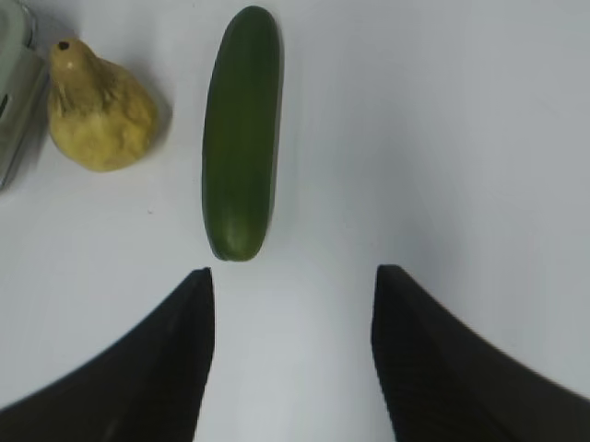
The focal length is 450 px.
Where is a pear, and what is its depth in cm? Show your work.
Position in the image: (100, 110)
Edges: (65, 155), (120, 65)
Apparent size = sqrt((120 - 65)^2 + (155 - 65)^2) = 105 px
Physical size: about 6.7 cm
Depth = focal length * physical size / apparent size = 450 * 6.7 / 105 = 28.7 cm
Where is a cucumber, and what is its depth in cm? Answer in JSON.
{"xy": [241, 133], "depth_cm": 29.1}
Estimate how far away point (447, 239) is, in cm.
31.0
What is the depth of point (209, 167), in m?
0.292
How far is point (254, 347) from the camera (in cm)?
30.5
